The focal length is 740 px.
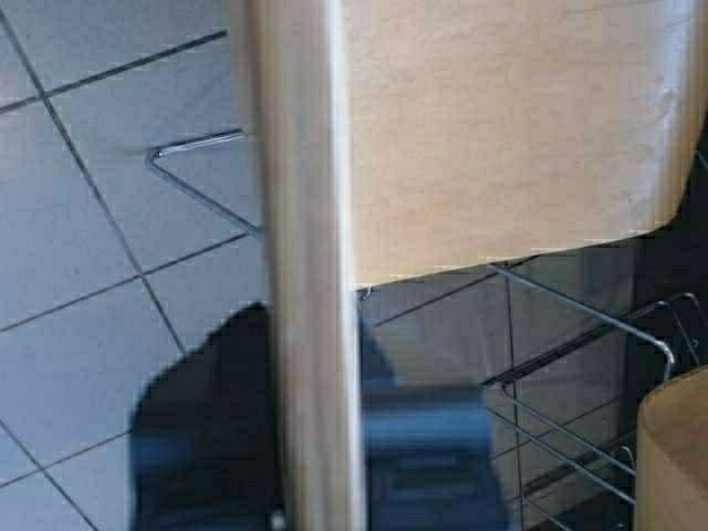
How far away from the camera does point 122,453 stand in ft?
4.127

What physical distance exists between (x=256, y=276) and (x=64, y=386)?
335mm

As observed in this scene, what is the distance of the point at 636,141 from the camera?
22.49 inches

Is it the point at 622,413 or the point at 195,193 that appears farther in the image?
the point at 622,413

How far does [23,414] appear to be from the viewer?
1.121m

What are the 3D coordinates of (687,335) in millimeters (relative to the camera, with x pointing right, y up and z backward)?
(720, -98, -1602)

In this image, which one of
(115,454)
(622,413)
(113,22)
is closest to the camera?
(113,22)

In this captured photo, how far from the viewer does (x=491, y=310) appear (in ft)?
4.554

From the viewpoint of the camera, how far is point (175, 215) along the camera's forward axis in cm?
100.5

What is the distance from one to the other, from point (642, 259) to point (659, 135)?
37.76 inches

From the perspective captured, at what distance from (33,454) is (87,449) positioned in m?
0.083

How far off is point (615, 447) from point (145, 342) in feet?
4.067

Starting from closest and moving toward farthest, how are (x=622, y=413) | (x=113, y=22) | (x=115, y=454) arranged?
(x=113, y=22) → (x=115, y=454) → (x=622, y=413)

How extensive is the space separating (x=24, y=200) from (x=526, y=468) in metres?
1.317

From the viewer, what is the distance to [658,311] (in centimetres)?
159.4

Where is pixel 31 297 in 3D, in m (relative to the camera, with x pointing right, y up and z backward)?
(-0.443, -0.008, -1.001)

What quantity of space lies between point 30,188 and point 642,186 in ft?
2.321

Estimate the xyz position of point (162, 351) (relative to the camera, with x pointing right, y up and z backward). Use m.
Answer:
(-0.304, -0.094, -1.146)

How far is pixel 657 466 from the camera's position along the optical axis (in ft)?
2.926

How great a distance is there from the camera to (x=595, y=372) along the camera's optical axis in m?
1.657

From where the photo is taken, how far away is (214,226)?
104.0 cm
